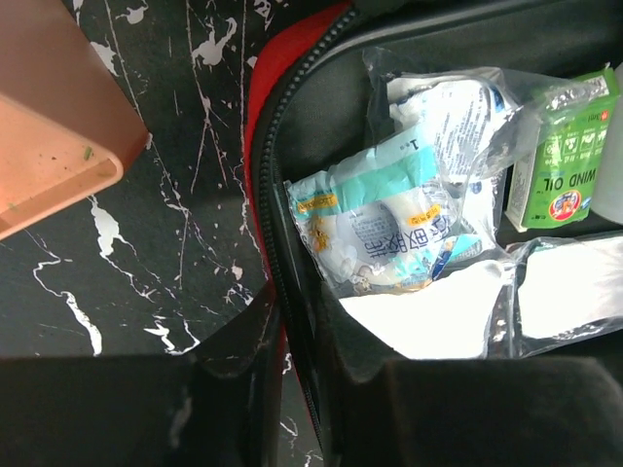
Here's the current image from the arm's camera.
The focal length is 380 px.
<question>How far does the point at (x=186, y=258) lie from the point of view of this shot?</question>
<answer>Approximately 20.0 cm.</answer>
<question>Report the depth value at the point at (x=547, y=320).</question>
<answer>21.6 cm, roughly.</answer>
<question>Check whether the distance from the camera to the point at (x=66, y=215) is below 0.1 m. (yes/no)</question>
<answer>no</answer>
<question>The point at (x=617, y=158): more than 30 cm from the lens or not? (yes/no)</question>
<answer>no</answer>
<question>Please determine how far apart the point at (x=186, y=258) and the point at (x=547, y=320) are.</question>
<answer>Just about 20.5 cm.</answer>
